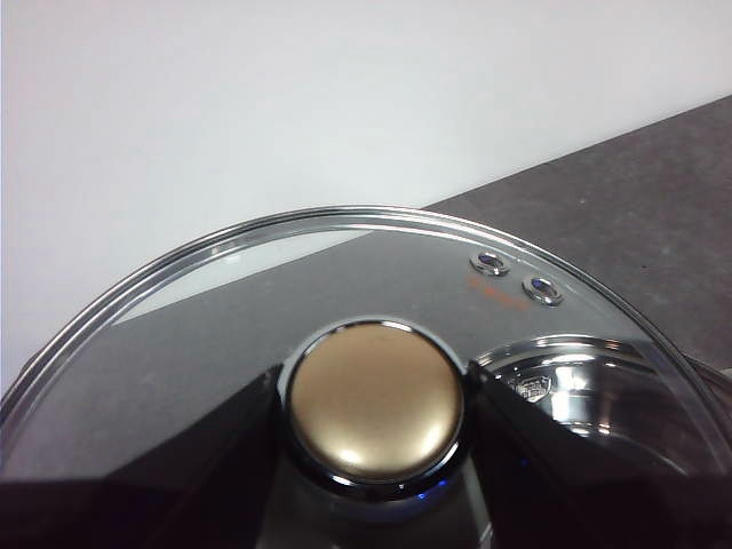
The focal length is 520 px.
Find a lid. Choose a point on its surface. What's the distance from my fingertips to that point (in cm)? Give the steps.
Where the fingertips would meet: at (374, 380), depth ≈ 13.3 cm
Lid: at (313, 365), depth ≈ 11.2 cm
Ahead = object depth − fingertip depth = 11.2 − 13.3 = -2.1 cm
Right of the fingertips ≈ -1.3 cm
Down from the fingertips ≈ -0.7 cm
Distance = √(ahead² + right² + down²) = √((-2.1)² + (-1.3)² + (-0.7)²) = 2.6 cm
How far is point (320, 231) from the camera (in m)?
0.21
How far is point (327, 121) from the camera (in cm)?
71.5
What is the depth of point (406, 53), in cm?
69.7
